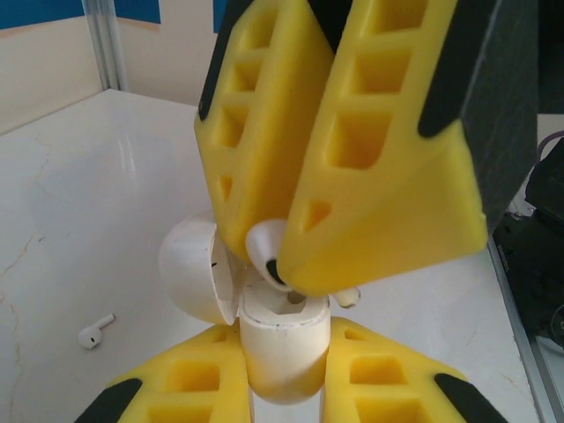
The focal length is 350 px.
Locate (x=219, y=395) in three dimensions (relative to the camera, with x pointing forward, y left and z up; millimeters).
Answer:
(58, 11, -31)

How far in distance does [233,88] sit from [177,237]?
3.9 cm

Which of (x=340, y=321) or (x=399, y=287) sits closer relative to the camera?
(x=340, y=321)

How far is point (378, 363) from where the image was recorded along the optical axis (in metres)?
0.069

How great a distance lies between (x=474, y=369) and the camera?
0.947 feet

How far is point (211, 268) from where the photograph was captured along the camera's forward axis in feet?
0.233

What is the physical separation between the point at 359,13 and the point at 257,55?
0.026 m

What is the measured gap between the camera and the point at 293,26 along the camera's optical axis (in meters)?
0.076

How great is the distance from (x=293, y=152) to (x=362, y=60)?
0.091 feet

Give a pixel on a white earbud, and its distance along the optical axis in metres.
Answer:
(261,248), 0.071 metres

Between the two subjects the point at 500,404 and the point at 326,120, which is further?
the point at 500,404

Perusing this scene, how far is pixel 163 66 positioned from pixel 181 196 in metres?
0.409

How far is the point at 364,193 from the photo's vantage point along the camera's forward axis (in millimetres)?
54

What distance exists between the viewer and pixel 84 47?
0.676 m

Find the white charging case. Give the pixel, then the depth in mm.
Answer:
[282, 348], 68 mm

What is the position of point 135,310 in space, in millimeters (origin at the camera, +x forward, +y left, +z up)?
(303, 129, -88)

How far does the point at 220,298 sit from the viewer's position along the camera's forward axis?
0.072 metres

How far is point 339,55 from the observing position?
6.3 centimetres
